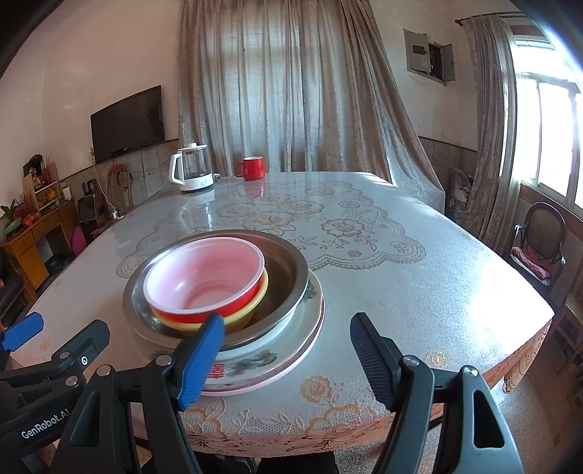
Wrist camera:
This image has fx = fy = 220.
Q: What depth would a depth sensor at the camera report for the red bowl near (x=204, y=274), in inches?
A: 9.4 inches
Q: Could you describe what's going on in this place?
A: A robot gripper with black and blue parts reaches over a large pale table with a lacy pattern, where nested bowls and plates sit near a kettle and a red mug. Behind the table are long greyish curtains and a dark screen on the wall. A bright window and a chair are on the right, and a cluttered wooden cabinet stands on the left.
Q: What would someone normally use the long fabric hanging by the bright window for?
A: It is a curtain, normally used to block light and give privacy.
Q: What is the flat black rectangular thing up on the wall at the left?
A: A wall-mounted TV or monitor
